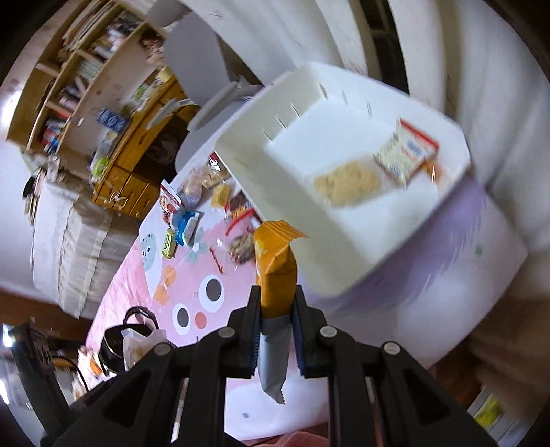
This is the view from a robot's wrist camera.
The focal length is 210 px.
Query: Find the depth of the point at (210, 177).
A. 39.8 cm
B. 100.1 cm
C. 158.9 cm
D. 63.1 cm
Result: A.
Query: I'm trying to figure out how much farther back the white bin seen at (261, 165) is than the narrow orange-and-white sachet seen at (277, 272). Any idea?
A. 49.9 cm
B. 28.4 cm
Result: B.
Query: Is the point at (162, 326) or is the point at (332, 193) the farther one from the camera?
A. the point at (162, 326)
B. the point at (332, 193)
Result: A.
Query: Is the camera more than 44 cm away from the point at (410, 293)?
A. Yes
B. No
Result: B.
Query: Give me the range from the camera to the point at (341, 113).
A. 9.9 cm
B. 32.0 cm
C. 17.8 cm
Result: B.
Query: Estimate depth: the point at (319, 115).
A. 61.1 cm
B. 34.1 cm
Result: B.
